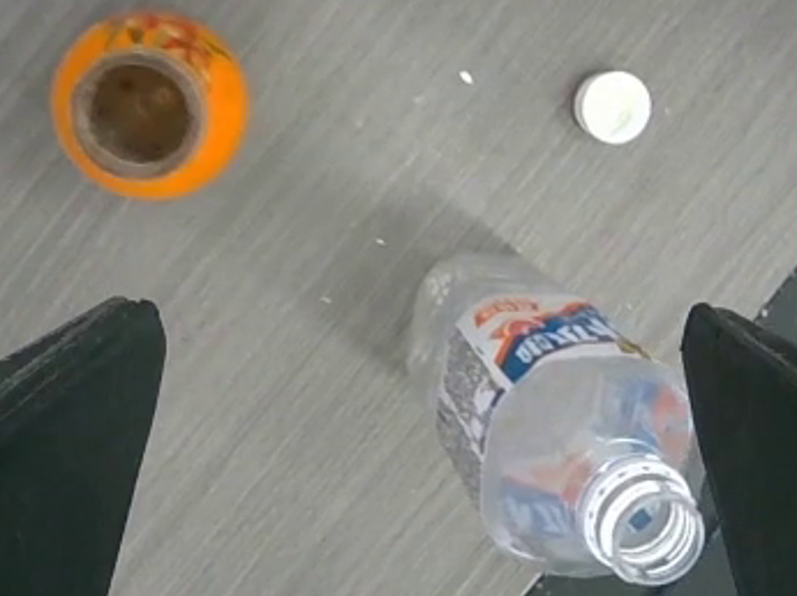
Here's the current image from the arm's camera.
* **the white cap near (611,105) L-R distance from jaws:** right 79 mm
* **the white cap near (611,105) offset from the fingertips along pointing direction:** 204 mm
